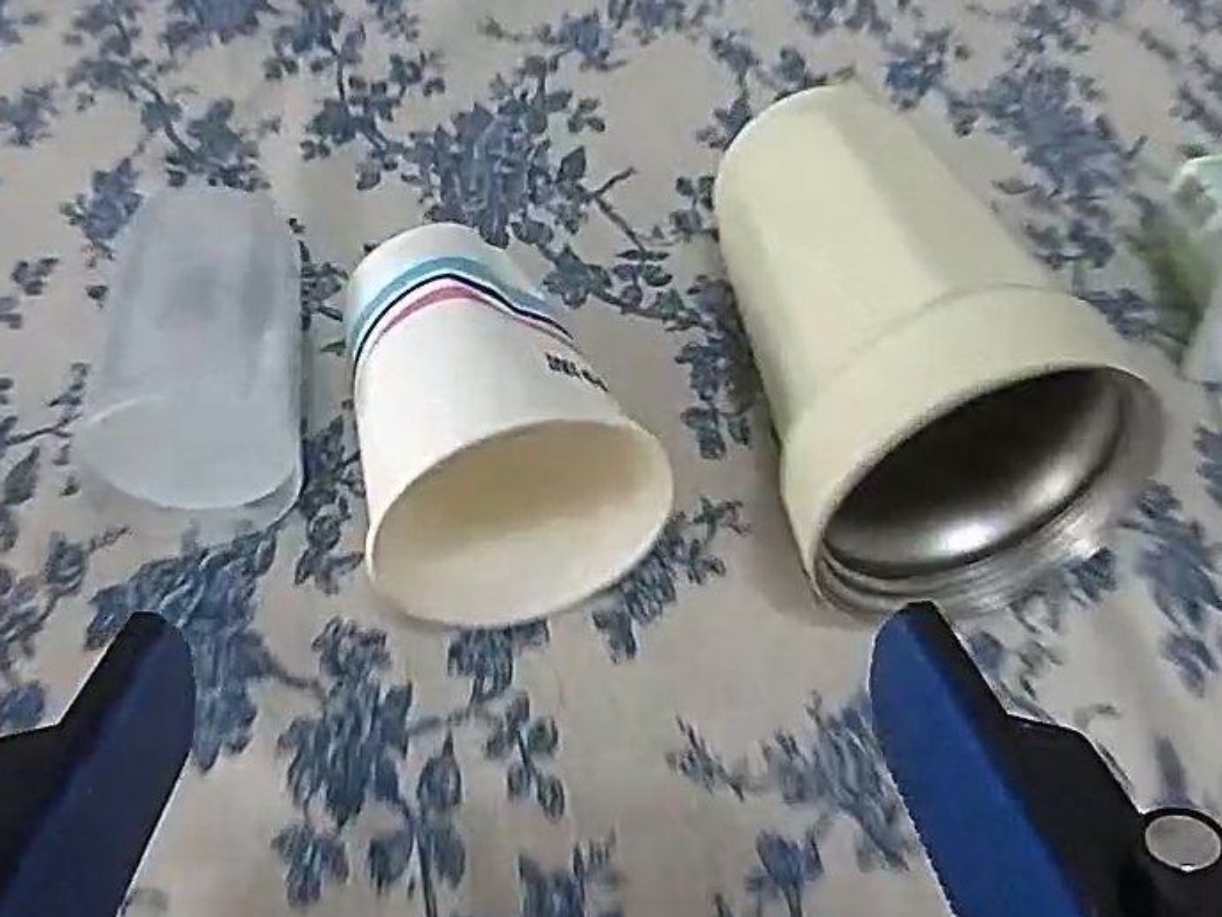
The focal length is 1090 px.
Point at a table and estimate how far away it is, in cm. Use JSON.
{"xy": [469, 22], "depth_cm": 45.4}
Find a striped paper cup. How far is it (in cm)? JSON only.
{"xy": [496, 430], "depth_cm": 22.3}
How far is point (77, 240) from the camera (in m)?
0.360
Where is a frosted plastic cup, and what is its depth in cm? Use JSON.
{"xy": [198, 359], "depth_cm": 26.2}
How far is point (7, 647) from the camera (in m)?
0.254
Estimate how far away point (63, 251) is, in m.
0.357
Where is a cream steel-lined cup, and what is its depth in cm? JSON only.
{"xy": [913, 342], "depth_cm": 22.2}
